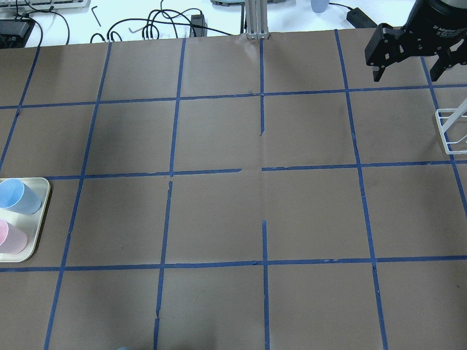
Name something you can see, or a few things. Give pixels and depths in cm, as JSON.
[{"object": "black power adapter", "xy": [356, 17], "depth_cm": 116.3}]
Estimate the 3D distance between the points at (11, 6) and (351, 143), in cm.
135.3
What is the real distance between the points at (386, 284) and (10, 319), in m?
0.848
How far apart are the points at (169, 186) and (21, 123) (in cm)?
50.5
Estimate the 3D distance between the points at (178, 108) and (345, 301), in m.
0.675
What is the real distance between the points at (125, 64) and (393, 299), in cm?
98.8
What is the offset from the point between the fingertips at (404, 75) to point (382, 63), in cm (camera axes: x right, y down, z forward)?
-5.4, -0.5, -4.6
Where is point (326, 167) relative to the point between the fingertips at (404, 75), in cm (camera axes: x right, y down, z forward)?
-6.1, 14.3, 31.8
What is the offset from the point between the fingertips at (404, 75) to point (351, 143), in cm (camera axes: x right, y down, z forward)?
1.1, 7.9, 34.7
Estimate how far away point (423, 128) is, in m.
0.906
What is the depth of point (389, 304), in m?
0.733
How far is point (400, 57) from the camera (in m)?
0.487
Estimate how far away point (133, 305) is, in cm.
76.3
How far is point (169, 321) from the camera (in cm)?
74.3
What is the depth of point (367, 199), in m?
0.834
